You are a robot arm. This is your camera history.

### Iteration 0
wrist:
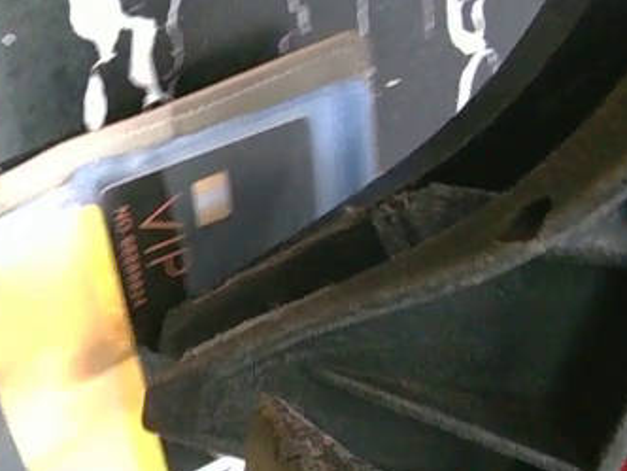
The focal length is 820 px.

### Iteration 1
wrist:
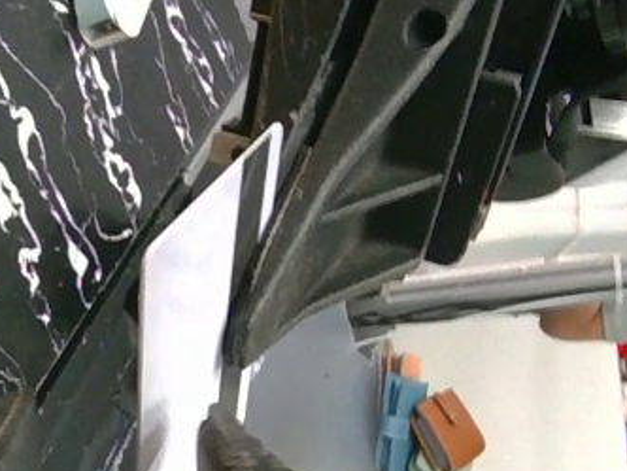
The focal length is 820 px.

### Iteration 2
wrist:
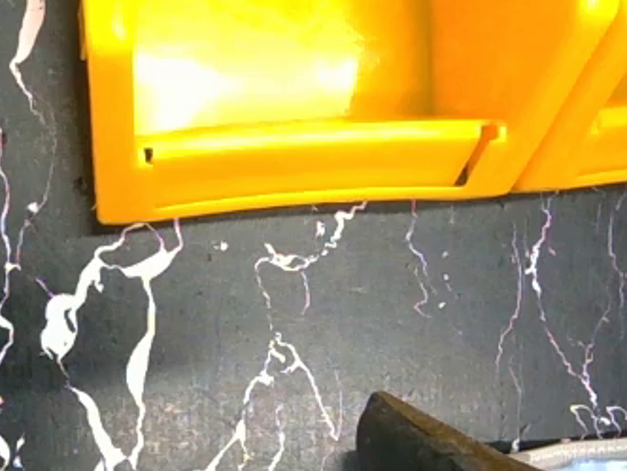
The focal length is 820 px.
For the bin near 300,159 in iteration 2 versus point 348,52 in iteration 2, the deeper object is point 348,52 in iteration 2.
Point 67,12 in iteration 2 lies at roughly 25 centimeters from the camera.
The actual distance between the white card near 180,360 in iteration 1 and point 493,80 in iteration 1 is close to 11 centimeters.
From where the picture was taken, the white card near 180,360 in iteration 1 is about 15 centimeters away.
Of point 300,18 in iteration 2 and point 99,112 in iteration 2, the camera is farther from point 300,18 in iteration 2.
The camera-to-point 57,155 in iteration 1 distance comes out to 43 centimeters.
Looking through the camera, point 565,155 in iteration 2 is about 25 centimeters away.
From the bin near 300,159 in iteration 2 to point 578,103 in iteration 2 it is 7 centimeters.
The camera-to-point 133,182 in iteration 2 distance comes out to 22 centimeters.
